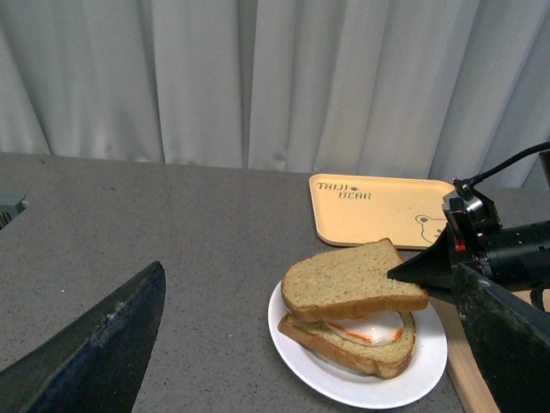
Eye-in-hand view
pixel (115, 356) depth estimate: 0.07 m
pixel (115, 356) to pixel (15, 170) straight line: 0.80 m
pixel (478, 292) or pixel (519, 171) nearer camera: Pixel (478, 292)
